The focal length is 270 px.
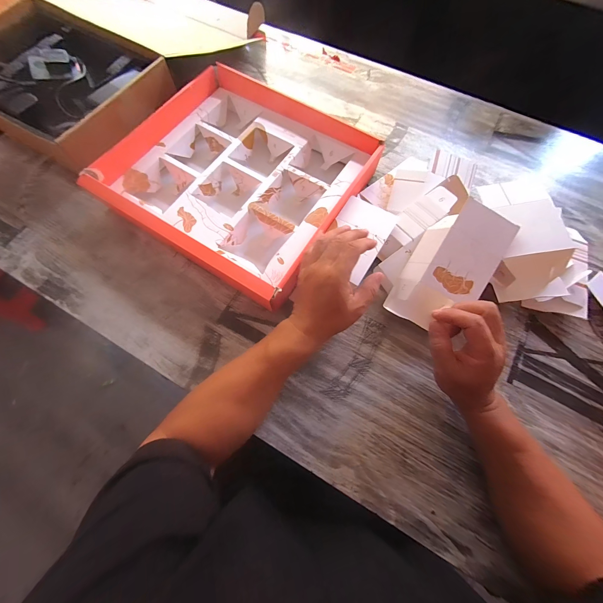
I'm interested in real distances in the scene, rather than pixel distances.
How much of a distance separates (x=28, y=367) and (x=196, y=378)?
1.203 m

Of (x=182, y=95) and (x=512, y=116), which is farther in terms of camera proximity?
(x=512, y=116)

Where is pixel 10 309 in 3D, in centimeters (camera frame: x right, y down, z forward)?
(-112.1, 2.9, 102.4)

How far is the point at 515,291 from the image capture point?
1.272 ft

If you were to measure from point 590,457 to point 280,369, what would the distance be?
0.434 meters

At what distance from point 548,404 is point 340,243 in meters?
0.377

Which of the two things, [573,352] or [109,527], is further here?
[573,352]

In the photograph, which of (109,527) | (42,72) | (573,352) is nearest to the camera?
(109,527)

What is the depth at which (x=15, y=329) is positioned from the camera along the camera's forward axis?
107.6cm

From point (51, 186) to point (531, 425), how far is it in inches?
34.87

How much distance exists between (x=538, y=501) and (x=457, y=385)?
0.143 meters

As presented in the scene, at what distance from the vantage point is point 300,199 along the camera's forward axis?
0.474 m

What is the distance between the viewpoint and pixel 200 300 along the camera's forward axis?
42.6 cm

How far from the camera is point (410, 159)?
49.5cm

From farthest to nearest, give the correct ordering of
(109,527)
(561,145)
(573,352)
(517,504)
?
(561,145) > (573,352) > (517,504) > (109,527)

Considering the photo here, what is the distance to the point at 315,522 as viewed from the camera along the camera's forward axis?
349 mm

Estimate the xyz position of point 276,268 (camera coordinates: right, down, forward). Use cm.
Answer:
(-3.7, -5.0, 39.8)

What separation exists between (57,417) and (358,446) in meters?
1.273

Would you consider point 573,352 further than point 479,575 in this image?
Yes

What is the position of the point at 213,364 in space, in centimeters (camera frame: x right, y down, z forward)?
(-13.1, 9.3, 39.5)

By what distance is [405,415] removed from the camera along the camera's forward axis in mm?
377

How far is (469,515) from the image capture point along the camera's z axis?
1.117 ft

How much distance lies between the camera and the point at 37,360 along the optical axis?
1088mm
